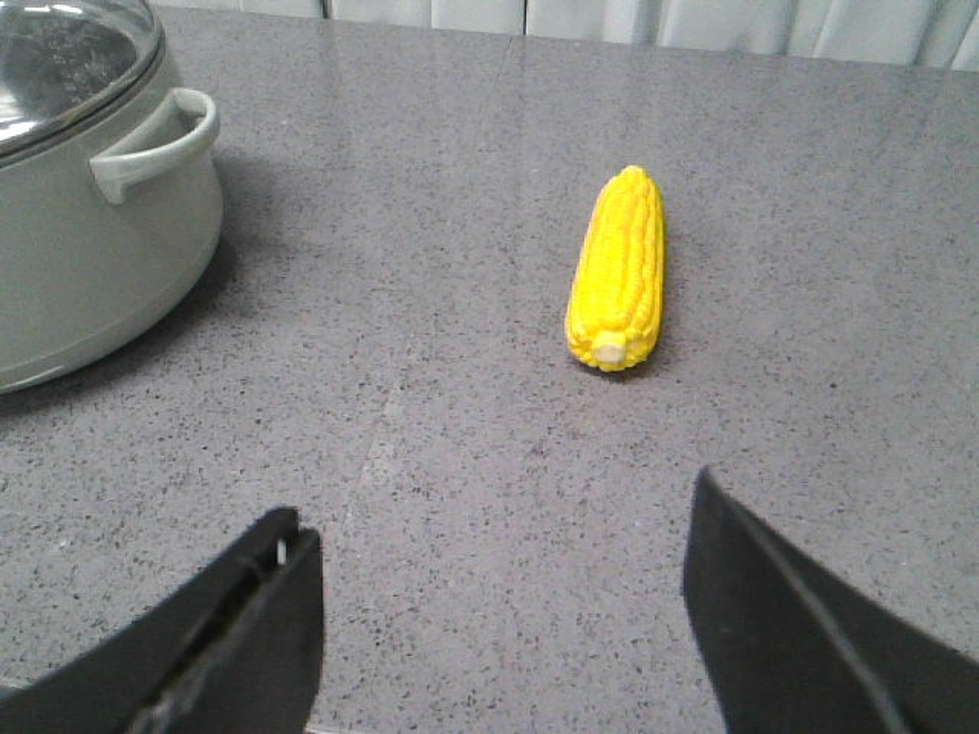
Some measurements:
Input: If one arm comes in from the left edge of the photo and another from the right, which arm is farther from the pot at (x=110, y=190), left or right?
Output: Right
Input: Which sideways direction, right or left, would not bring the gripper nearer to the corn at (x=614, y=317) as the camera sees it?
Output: Left
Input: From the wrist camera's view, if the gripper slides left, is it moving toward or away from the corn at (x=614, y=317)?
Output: Away from
